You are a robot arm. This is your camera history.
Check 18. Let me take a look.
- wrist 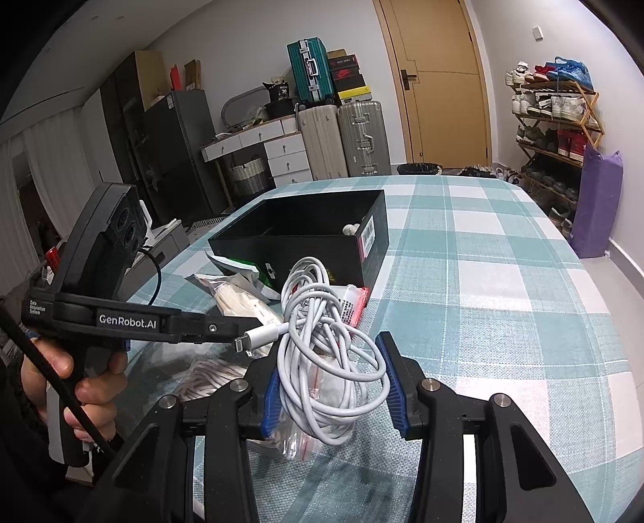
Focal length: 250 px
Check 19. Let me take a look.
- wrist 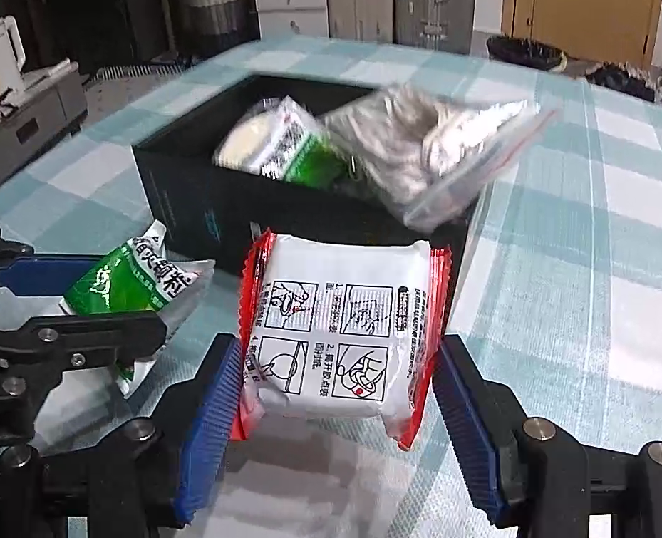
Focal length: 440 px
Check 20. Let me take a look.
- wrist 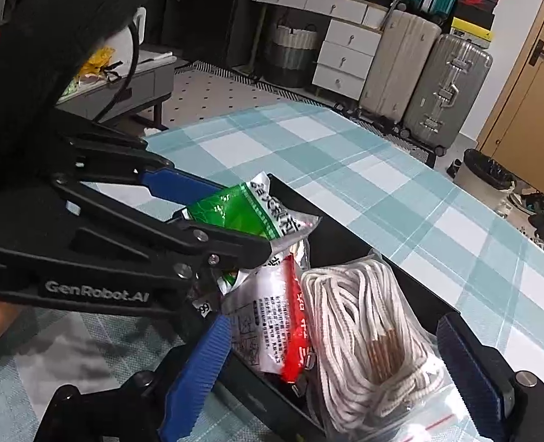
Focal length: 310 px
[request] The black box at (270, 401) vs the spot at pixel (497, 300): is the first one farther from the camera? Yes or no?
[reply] No
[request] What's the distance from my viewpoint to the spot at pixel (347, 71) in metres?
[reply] 1.76 m from the camera.
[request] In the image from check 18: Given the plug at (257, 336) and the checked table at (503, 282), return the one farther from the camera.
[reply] That's the checked table.
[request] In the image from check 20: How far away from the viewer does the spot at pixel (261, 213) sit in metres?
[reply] I'd estimate 0.18 m.
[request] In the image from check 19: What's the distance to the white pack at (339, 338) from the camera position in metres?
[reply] Roughly 0.11 m from the viewpoint.
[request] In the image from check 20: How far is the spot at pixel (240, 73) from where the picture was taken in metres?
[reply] The depth is 2.16 m.
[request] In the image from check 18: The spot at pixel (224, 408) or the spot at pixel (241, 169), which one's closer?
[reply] It looks like the spot at pixel (224, 408) is nearer.
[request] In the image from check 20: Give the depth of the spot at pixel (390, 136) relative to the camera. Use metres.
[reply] It's about 1.72 m away.
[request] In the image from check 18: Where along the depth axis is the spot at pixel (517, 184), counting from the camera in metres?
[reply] It's roughly 1.39 m from the lens.
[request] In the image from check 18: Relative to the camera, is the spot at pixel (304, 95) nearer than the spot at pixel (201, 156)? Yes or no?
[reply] Yes
